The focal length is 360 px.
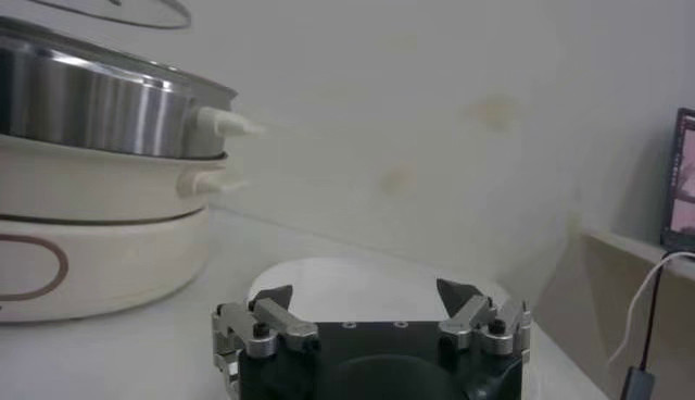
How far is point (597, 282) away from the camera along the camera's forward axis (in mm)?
729

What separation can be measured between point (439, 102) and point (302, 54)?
27.1cm

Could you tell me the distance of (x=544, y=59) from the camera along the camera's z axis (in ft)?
2.130

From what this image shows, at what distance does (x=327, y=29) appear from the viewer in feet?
2.163

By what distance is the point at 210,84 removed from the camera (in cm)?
33.8

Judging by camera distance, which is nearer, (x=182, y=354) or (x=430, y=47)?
(x=182, y=354)

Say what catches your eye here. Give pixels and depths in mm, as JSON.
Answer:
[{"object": "pot", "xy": [98, 110], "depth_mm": 266}]

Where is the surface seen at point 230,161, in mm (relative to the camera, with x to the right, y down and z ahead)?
(-233, -88, 698)

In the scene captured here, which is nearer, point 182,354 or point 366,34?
point 182,354

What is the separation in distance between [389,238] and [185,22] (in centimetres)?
56.8

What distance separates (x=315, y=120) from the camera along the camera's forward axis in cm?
68.3

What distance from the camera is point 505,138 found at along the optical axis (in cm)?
67.7

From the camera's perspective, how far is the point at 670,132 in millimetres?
671

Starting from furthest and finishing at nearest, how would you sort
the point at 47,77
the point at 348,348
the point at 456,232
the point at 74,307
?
the point at 456,232, the point at 74,307, the point at 47,77, the point at 348,348

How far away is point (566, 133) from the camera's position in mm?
674

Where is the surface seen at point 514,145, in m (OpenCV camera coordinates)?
(0.313, -0.117, 0.680)

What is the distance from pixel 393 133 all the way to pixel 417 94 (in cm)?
8.4

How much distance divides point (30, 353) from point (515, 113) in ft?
2.415
